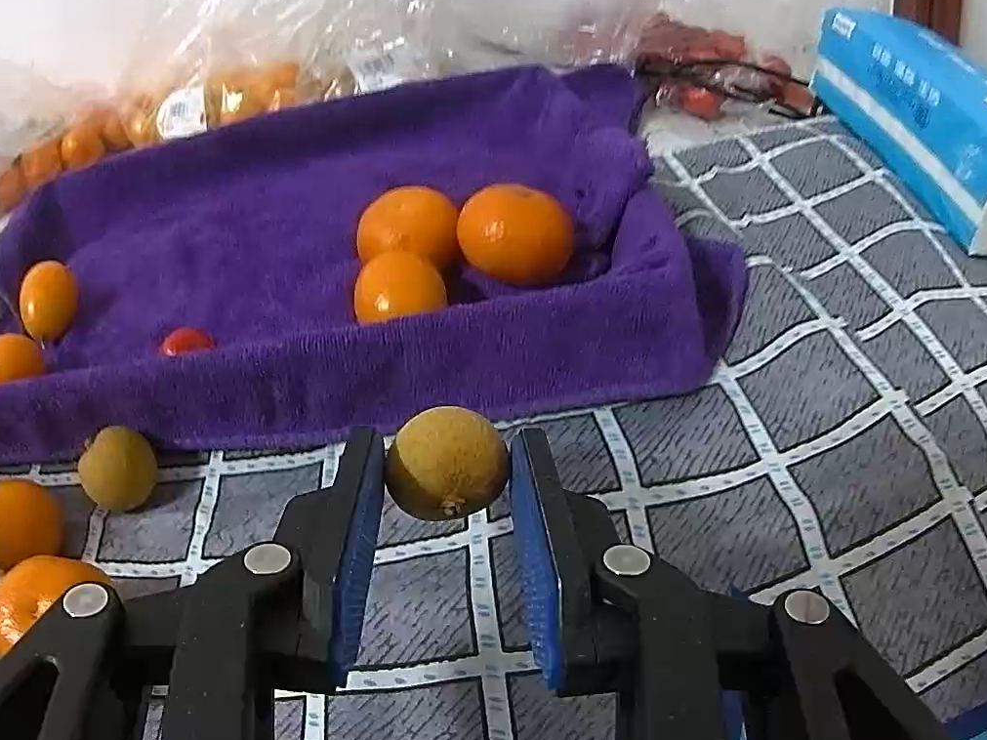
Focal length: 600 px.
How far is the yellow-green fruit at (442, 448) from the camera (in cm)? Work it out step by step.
Real span ≈ 2.2 cm
Endpoints: (436, 407), (454, 517)
Span in pixels = √((454 - 436)² + (517 - 407)²) = 111 px
Depth = focal length · real span / span in pixels = 600 · 2.2 / 111 = 11.9 cm
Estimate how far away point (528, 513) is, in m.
0.095
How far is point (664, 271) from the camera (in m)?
0.165
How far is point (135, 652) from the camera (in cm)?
6.1
